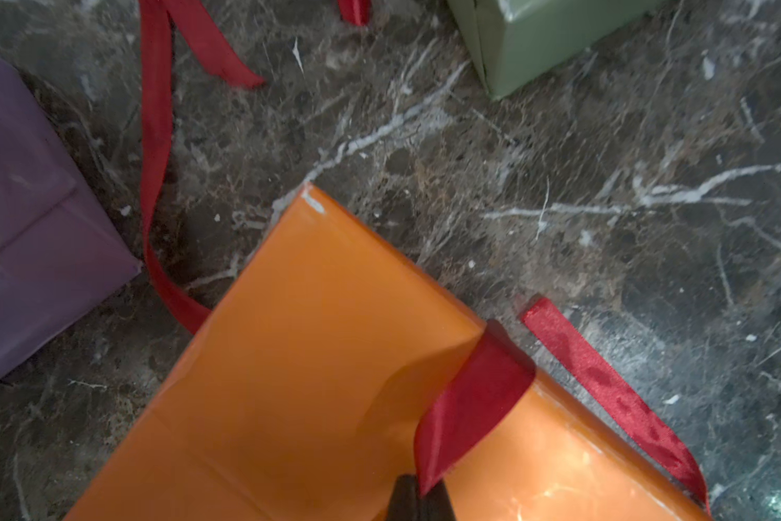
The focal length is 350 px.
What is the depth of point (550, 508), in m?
0.102
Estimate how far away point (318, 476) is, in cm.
10.5
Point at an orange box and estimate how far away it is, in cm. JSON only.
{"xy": [232, 505], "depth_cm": 10.5}
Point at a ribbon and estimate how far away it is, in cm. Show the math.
Location: (546, 321)
Edges: (531, 306), (708, 494)
Apparent size = √((708 − 531)² + (494 − 306)²) = 258 px
Real size ≈ 15.1 cm
Depth = focal length × real size ÷ apparent size = 350 × 15.1 ÷ 258 = 20.5 cm
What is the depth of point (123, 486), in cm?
10.6
